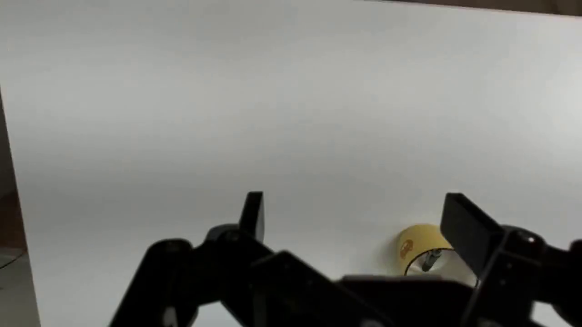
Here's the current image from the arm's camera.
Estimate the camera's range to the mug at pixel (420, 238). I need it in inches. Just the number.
18.7
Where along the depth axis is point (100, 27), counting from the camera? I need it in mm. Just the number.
461
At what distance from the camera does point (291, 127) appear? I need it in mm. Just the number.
486
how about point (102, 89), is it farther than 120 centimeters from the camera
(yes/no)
No.
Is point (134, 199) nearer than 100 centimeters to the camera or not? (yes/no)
Yes.
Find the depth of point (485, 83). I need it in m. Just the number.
0.447
